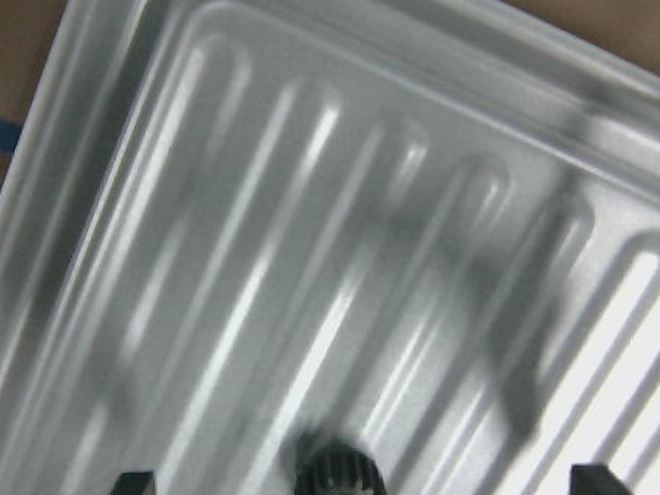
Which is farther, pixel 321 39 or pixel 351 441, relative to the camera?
pixel 351 441

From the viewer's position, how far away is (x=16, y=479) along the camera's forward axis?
0.167 meters

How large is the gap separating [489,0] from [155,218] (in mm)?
84

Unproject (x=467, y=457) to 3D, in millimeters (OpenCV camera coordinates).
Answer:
(33, 50, 165)

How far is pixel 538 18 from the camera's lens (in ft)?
0.466

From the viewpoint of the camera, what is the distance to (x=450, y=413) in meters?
0.162

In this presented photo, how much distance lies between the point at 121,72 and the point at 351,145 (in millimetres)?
51

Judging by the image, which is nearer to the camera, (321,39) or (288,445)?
(321,39)

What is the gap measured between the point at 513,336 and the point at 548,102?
52mm

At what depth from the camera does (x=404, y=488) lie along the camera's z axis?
6.57 inches

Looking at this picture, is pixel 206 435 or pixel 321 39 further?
pixel 206 435

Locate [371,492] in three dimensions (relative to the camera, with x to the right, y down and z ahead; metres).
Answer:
(0.009, 0.056, 0.156)

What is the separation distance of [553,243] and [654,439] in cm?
5.4

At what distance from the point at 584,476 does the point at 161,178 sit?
108 mm

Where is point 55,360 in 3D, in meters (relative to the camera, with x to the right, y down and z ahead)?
(-0.065, 0.027, 0.160)

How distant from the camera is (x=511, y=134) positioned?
0.146m

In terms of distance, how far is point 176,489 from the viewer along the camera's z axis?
168 mm

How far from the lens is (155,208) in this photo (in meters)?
0.151

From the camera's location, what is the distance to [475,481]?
0.166 meters

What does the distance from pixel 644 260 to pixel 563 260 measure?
1.8 cm

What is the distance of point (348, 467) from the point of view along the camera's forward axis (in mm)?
160
